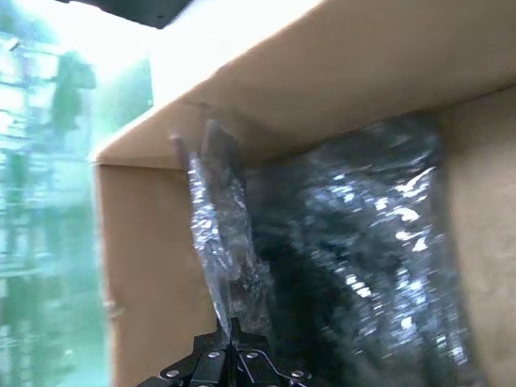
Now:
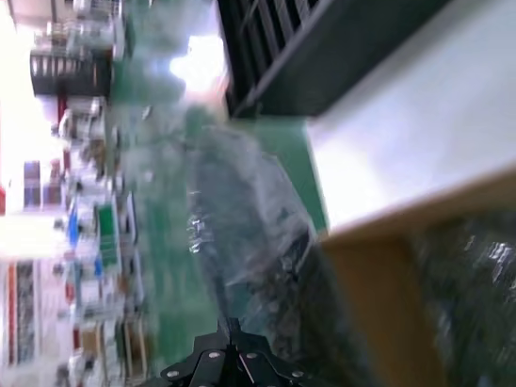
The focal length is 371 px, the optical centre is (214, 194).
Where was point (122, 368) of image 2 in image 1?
out of view
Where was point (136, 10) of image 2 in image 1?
out of view
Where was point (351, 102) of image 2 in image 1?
[206, 1]
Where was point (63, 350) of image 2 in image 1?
out of view
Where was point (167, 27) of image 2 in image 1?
out of view
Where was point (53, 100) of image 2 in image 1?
out of view
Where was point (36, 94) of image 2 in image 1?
out of view
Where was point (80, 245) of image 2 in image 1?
out of view
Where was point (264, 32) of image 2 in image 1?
out of view
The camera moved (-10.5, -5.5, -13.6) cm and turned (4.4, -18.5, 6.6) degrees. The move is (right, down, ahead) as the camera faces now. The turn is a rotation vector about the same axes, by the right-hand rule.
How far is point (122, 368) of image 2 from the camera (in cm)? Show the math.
In image 1: out of view, so can't triangulate
Depth ~ 616.0 cm
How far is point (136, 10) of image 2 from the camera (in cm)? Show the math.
In image 1: out of view, so can't triangulate
Depth ~ 565.1 cm
